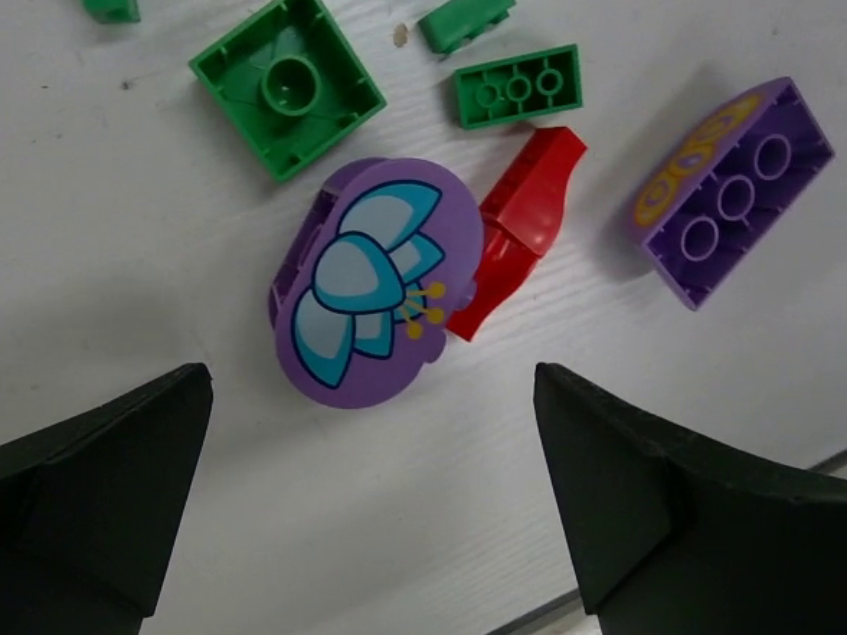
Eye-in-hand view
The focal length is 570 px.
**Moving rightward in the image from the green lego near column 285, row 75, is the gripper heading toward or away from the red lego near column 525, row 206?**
toward

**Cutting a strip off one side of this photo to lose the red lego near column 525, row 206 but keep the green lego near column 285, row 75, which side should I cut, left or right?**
right

